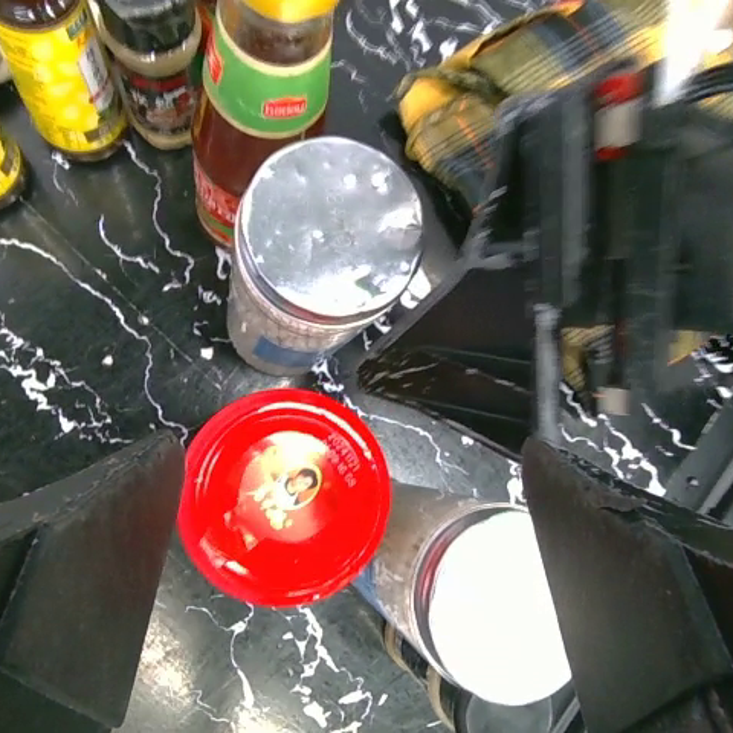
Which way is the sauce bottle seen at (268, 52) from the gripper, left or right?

left

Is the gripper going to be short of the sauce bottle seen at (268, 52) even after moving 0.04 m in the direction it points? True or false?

true

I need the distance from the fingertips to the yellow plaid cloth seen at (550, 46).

0.288 m

